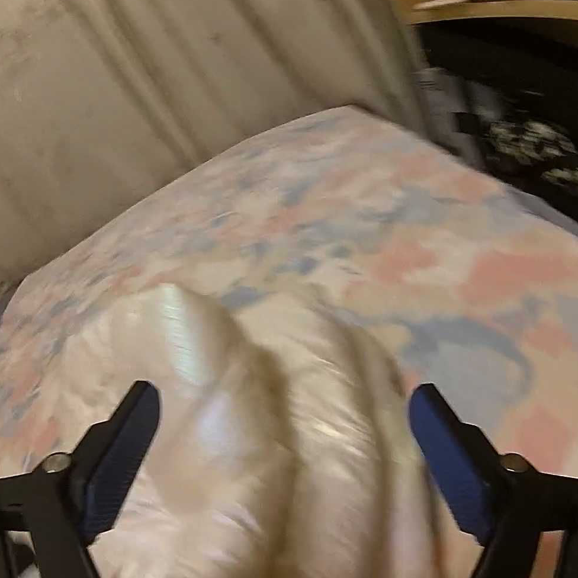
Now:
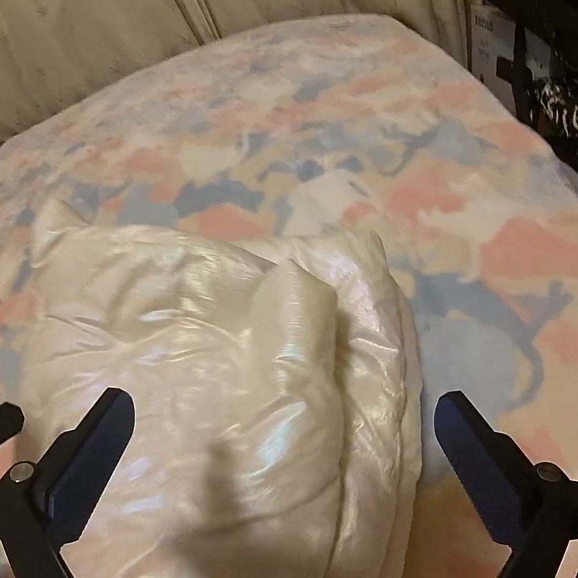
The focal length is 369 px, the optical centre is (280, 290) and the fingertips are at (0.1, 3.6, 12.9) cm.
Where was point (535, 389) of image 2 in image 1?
[528, 382]
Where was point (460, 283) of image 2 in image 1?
[447, 321]
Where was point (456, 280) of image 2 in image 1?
[444, 320]
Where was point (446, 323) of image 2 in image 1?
[441, 355]
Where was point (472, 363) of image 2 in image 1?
[469, 379]
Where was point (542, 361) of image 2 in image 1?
[529, 359]
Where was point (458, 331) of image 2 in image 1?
[451, 359]
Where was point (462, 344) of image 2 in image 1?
[457, 367]
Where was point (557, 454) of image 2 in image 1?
[558, 427]
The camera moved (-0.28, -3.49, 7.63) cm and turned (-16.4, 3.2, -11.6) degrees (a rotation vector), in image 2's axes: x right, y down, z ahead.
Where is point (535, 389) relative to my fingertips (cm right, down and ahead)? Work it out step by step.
Same point in image 1: (528, 382)
Lens distortion: too large to triangulate
Estimated depth ~ 23.7 cm
Right of the camera ~ 20.6 cm
Down from the camera ~ 8.0 cm
Offset = (right, down, depth) - fingertips = (20.6, 8.0, 23.7) - (0.1, 3.6, 12.9) = (20.5, 4.4, 10.8) cm
Would the fingertips close on that exact spot? no
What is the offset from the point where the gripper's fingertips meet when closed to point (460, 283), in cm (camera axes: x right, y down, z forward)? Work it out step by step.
Same point in image 1: (447, 321)
Lens distortion: too large to triangulate
Estimated depth ~ 31.5 cm
Right of the camera ~ 16.8 cm
Down from the camera ~ -0.7 cm
Offset = (right, down, depth) - fingertips = (16.8, -0.7, 31.5) - (0.1, 3.6, 12.9) = (16.7, -4.3, 18.6) cm
Would the fingertips close on that exact spot? no
